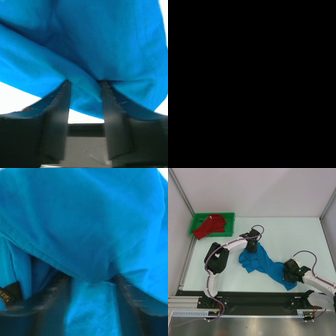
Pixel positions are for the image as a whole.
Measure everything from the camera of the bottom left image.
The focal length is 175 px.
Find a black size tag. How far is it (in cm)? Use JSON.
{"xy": [8, 292], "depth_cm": 13.3}
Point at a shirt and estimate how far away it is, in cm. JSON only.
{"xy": [83, 218], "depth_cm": 12.9}
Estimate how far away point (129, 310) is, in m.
0.096
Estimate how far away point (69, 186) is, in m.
0.124
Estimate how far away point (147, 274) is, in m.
0.153
